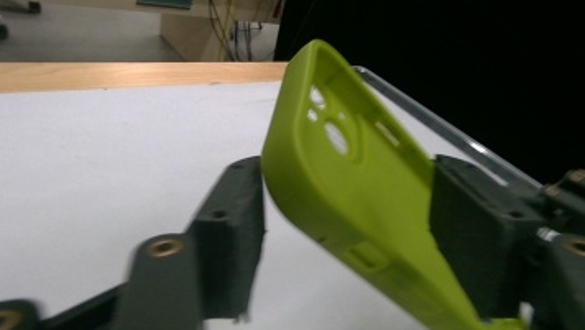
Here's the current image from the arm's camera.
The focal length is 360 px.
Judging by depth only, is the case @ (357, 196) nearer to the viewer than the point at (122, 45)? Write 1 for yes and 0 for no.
1

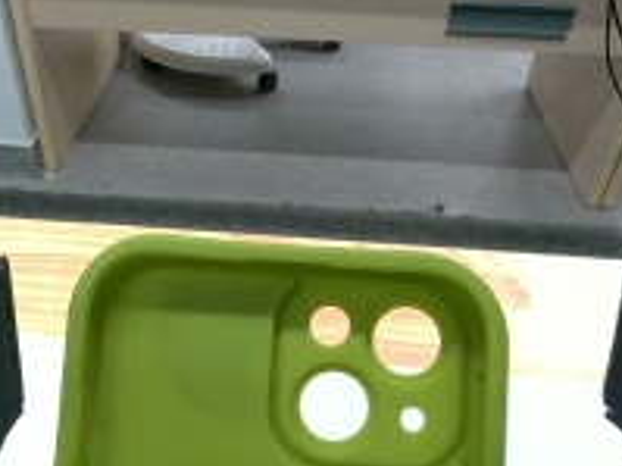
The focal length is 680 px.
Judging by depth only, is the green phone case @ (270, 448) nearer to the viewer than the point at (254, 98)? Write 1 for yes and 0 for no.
1

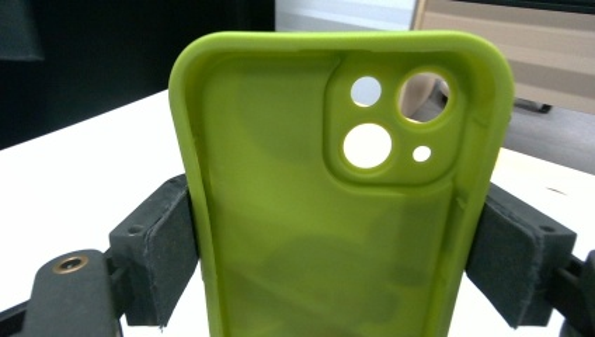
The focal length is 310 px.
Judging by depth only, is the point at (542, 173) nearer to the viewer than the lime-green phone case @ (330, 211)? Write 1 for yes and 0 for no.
0

